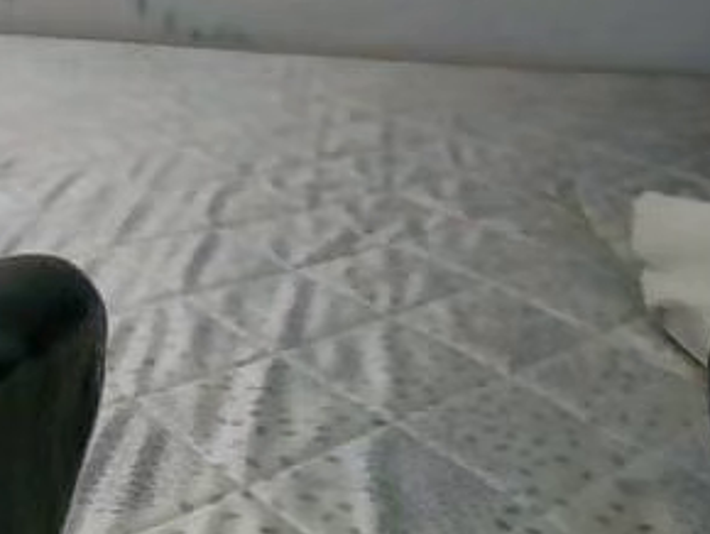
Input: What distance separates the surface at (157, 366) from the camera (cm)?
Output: The depth is 58.1 centimetres.
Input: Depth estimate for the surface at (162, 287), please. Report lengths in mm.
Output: The camera is 679 millimetres from the surface at (162, 287).
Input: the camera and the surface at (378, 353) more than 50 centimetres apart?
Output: Yep.
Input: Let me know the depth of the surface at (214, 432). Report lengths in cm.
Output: Roughly 52.5 centimetres from the viewpoint.
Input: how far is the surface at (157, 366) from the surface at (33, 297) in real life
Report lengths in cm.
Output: It's about 50.2 centimetres.
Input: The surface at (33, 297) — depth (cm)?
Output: Somewhere near 9.0 centimetres.
